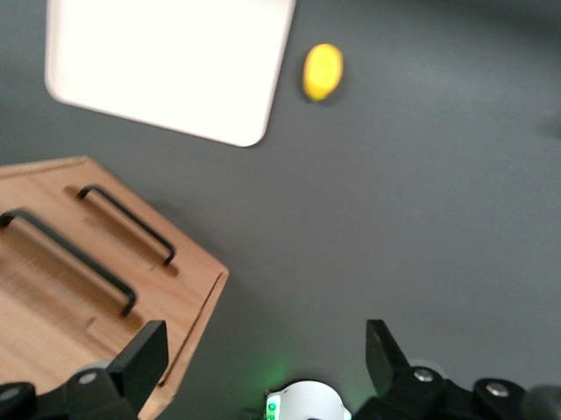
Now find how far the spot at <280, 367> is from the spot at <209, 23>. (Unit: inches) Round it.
27 in
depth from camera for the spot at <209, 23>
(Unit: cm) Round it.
54 cm
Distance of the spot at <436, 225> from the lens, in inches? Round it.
25 in
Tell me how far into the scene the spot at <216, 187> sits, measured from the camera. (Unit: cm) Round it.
62 cm
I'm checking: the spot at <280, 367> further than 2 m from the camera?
no
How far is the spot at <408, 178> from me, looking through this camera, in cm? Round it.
60 cm
